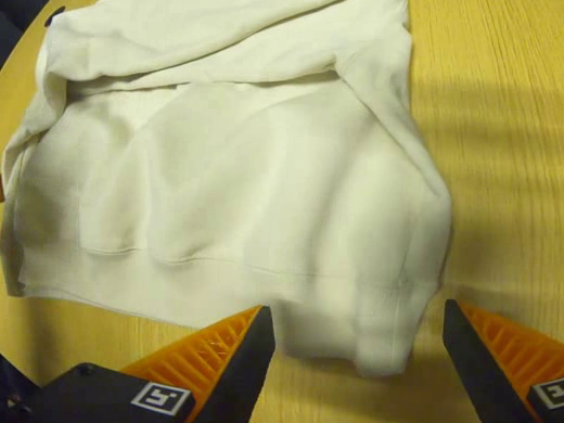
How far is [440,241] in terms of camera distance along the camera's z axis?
0.159 meters

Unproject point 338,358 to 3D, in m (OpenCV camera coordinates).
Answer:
(0.027, 0.095, 0.178)

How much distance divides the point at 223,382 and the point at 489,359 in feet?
0.287

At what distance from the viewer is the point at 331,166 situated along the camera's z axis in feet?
0.635

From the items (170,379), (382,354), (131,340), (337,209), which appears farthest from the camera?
(131,340)

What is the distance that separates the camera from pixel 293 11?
9.49 inches

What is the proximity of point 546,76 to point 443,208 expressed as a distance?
0.142m

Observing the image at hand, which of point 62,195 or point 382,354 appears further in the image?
point 62,195

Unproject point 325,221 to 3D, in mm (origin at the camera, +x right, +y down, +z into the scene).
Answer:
(24, 7, 190)

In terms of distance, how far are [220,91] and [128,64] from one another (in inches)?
4.23

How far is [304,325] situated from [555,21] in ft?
1.030

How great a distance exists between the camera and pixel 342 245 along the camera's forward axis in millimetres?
185

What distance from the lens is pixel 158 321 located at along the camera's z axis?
0.734 feet

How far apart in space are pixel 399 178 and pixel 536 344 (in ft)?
0.396

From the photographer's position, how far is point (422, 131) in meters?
0.194

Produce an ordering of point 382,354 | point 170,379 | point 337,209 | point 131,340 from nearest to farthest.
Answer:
point 170,379 < point 382,354 < point 337,209 < point 131,340

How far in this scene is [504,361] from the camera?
88 millimetres

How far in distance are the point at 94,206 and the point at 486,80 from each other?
0.293 meters

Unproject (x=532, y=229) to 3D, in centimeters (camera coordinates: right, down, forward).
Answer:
(13.6, 1.7, 15.7)

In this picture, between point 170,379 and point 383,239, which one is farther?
point 383,239

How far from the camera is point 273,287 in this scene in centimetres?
18.7

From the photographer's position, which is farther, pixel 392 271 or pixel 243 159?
pixel 243 159

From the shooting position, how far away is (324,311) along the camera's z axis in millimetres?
179
